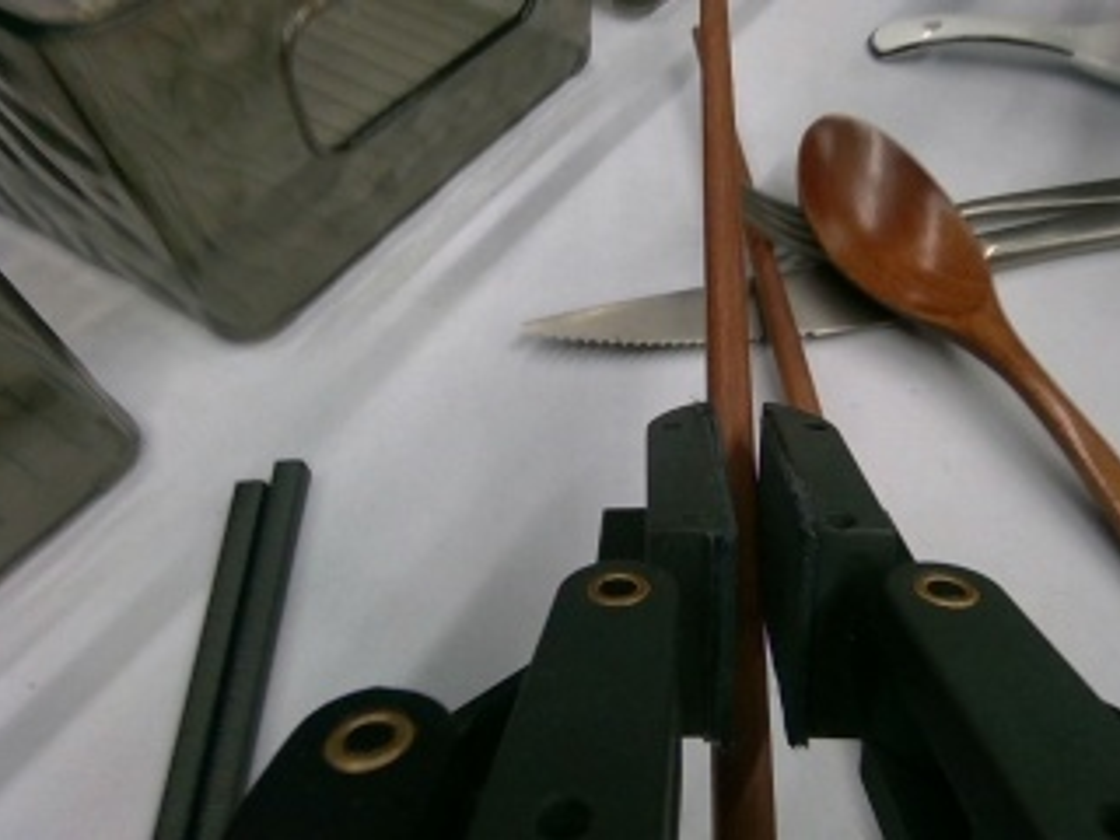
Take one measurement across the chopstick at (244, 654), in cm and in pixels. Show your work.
Physical size ≈ 1.3 cm
Edges: (201, 644), (272, 661)
Size in pixels = √((272 - 201)² + (661 - 644)²) = 73 px
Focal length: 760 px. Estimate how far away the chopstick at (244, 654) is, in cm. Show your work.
Distance from the camera = focal length × physical size / size in pixels = 760 × 1.3 / 73 = 13.5 cm
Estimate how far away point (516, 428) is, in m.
0.17
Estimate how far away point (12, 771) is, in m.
0.13
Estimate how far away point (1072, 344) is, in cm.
20.1
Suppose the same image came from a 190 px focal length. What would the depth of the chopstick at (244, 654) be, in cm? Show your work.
Distance from the camera = focal length × physical size / size in pixels = 190 × 1.3 / 73 = 3.4 cm
